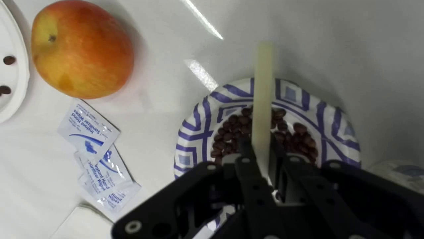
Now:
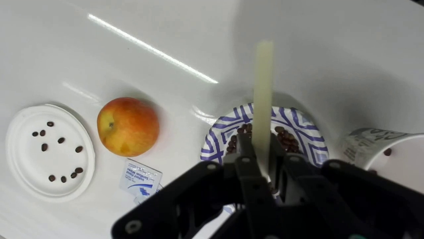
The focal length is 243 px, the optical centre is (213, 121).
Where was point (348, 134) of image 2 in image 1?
[392, 168]
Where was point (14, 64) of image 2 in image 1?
out of view
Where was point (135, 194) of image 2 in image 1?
[77, 146]
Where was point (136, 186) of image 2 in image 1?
[81, 137]
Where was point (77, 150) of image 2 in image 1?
[5, 61]
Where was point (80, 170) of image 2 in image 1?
[8, 90]
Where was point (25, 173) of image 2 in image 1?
out of view
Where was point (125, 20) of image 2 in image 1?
out of view
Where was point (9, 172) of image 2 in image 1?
out of view
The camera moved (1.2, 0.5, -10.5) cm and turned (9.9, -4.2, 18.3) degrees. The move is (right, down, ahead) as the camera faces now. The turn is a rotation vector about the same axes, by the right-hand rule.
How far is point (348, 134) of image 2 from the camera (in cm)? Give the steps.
In image 1: (392, 168)
Lens distortion: small
With the camera's turn undone = (392, 168) rotated by (-9.9, 4.2, -18.3) degrees = (440, 149)
Shift in x = 440 − 348 = 92 px
Pixels from centre = 440 − 213 = 227 px
Depth = (focal length × move right − pixels from centre × move ahead) ÷ shift = (243 × 1.2 − 227 × (-10.5)) ÷ 92 = (291.6 − (-2383.5)) ÷ 92 = 2675.1 ÷ 92 = 29.1 cm
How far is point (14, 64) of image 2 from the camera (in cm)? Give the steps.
In image 1: out of view, so can't triangulate
Depth ≈ 37.9 cm
